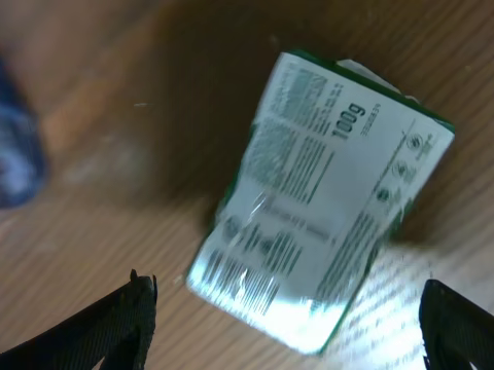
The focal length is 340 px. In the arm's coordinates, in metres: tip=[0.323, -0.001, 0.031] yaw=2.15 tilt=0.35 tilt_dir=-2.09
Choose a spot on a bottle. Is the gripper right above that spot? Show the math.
Bottle: at (3, 162)
Where the gripper would land: (293, 287)
Offset right in the picture ≈ -0.117 m
Offset up in the picture ≈ 0.037 m
Picture right, in the arm's axes = (cos(yaw), sin(yaw)) = (cos(2.15), sin(2.15)) = (-0.547, 0.837)
Picture up, in the arm's axes = (-sin(yaw), cos(yaw)) = (-0.837, -0.547)
Move = offset right * picture right + offset up * picture up = -0.117 * (-0.547, 0.837) + 0.037 * (-0.837, -0.547) = (0.033, -0.118) m
Target = tip + move = (0.323, -0.001) + (0.033, -0.118) = (0.356, -0.119) m
Distance to move = sqrt(0.033^2 + (-0.118)^2) = 0.123 m
Lined up (within 0.02 m)? 0.123 >= 0.02, so no
